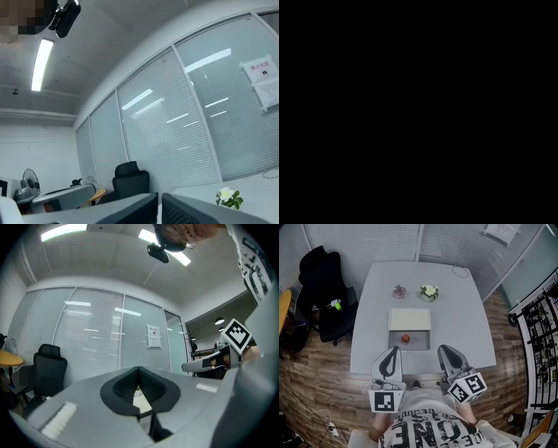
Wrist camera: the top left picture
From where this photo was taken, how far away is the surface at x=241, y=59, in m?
0.744m
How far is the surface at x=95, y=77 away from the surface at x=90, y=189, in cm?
290.2cm
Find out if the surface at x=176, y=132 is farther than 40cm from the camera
yes
